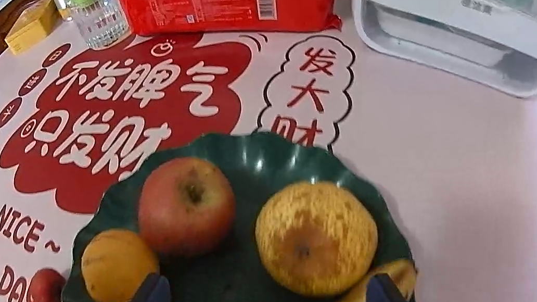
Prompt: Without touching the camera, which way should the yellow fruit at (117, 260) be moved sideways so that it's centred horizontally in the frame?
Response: right

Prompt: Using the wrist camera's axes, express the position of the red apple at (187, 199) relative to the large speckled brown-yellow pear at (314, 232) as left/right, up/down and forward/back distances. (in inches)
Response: 2.8 inches to the left / 0.7 inches up / 0.8 inches forward

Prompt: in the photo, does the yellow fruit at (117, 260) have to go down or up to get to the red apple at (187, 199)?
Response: up

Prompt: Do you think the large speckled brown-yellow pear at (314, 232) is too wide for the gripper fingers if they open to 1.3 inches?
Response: yes

